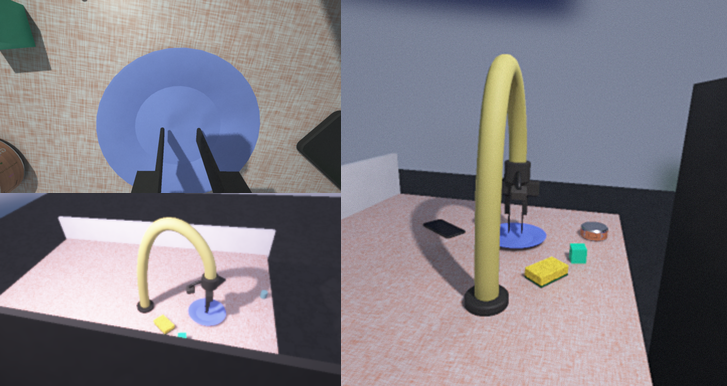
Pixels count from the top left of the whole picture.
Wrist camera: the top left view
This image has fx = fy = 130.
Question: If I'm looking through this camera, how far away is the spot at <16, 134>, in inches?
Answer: About 6.6 inches.

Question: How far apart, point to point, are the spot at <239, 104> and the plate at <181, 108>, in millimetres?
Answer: About 65 millimetres.

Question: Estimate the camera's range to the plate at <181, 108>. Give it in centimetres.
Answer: About 15.8 centimetres.

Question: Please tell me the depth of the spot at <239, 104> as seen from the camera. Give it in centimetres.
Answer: About 14.9 centimetres.

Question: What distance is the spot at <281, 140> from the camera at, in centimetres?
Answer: About 17.6 centimetres.

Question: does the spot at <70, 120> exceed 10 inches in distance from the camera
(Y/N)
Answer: N.

